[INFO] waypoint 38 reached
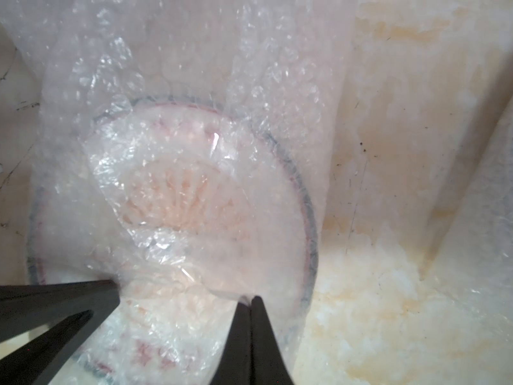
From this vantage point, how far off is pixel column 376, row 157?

17.5 cm.

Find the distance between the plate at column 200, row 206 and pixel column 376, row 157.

13.9 cm.

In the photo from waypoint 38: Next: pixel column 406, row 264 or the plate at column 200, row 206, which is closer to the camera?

The plate at column 200, row 206.

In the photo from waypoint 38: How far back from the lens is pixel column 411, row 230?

18.0 cm.

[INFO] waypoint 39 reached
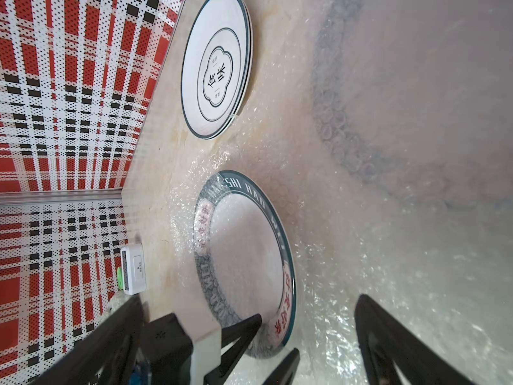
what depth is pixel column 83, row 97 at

53.2 cm.

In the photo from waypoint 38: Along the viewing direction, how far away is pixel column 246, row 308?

8.7 cm.

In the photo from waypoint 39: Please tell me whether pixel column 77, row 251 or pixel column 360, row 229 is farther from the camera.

Pixel column 77, row 251.

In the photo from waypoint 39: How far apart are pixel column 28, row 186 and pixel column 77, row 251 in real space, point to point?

26.6 cm.

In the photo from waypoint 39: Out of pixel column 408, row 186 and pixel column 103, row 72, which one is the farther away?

Pixel column 103, row 72.

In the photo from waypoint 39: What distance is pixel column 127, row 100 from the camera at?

59.1 cm.

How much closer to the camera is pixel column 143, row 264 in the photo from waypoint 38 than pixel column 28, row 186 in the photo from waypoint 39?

55.6 cm.

